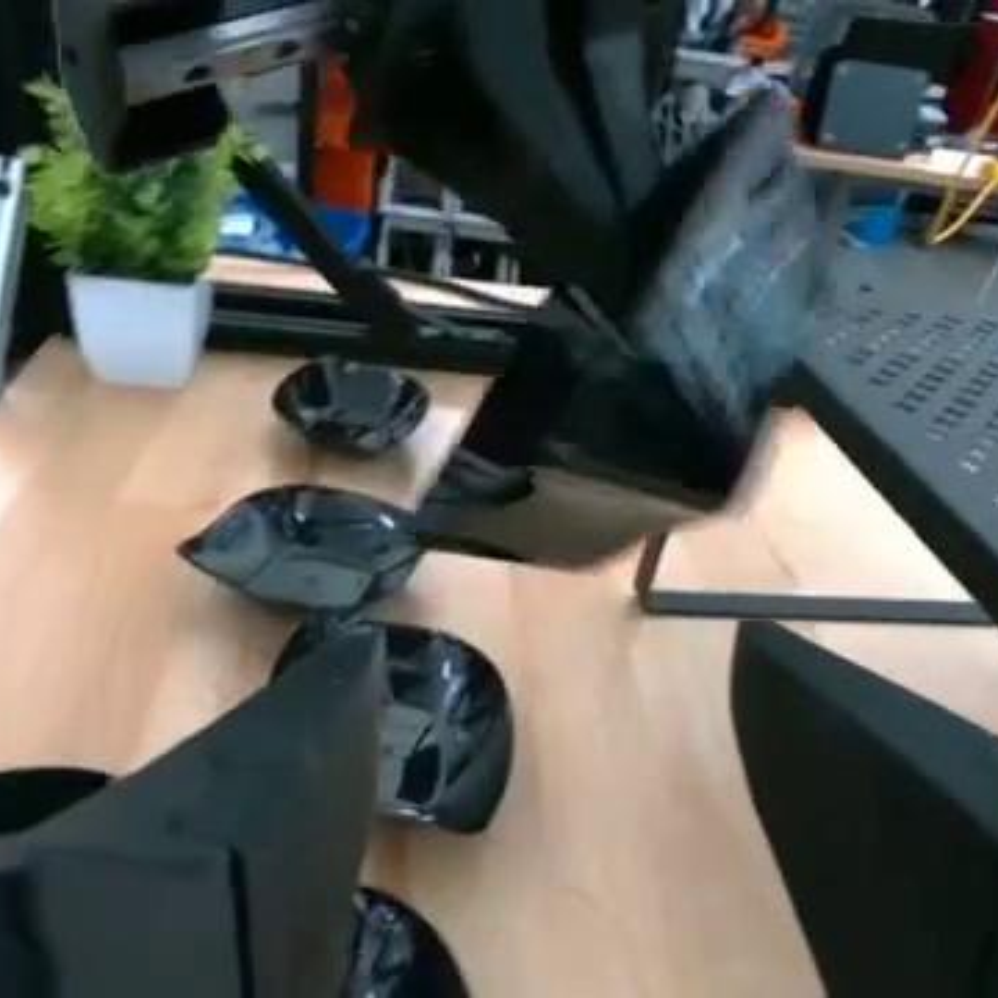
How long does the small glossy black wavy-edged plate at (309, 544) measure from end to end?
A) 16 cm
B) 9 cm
B)
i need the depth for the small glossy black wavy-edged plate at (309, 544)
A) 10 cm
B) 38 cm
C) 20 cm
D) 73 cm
B)
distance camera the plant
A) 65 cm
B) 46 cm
B)
